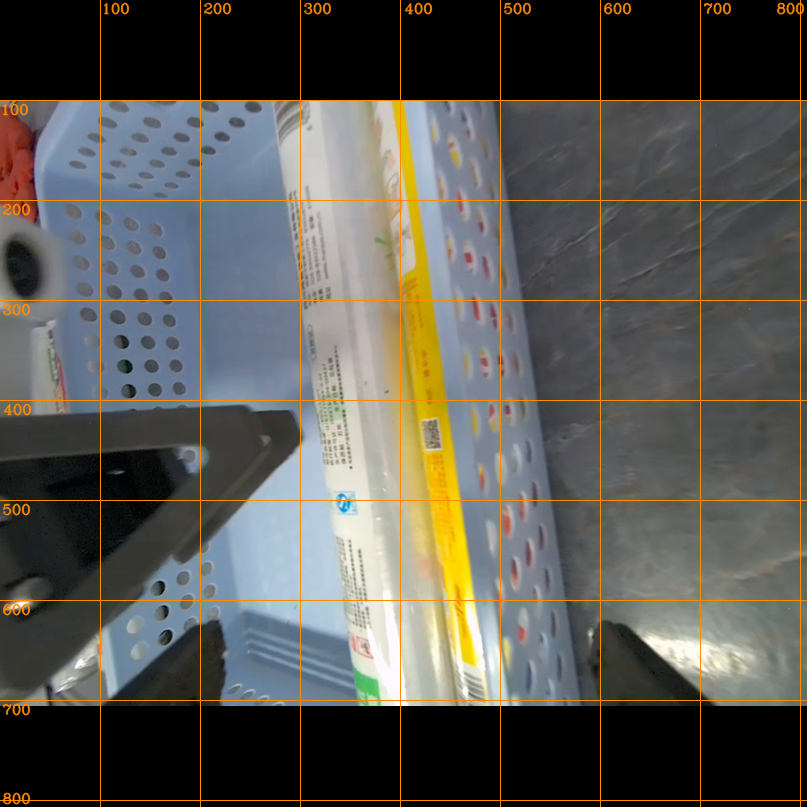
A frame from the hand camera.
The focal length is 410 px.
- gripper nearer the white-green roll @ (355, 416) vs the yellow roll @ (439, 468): the yellow roll
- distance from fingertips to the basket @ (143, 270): 28.6 cm
